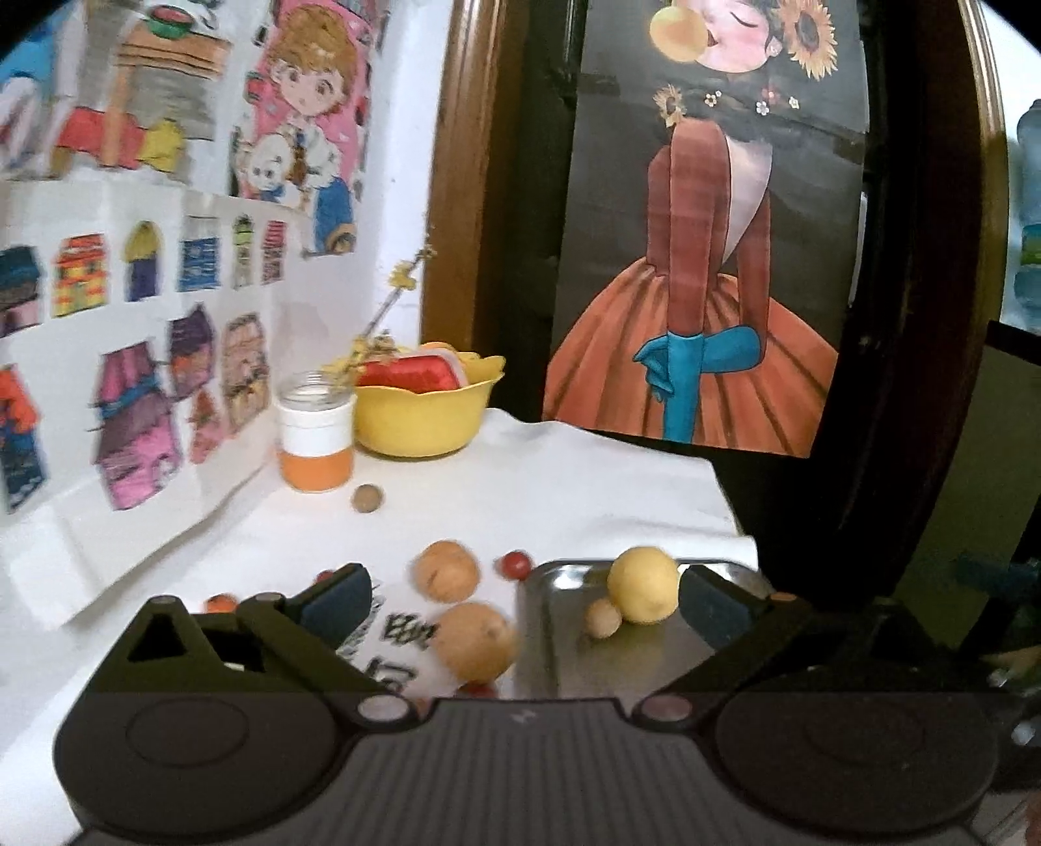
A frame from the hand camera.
Operator: After trading the spots of the matte yellow lemon-like fruit at (645, 576) and the tan dimpled fruit at (446, 571), which way would the matte yellow lemon-like fruit at (645, 576) have moved in the picture, left or right? Return JSON.
Robot: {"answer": "left"}
Operator: Which direction, left or right, is a sideways-moving arm going if it passes over the matte yellow lemon-like fruit at (645, 576) before the tan dimpled fruit at (446, 571)? Return JSON.
Robot: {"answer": "left"}
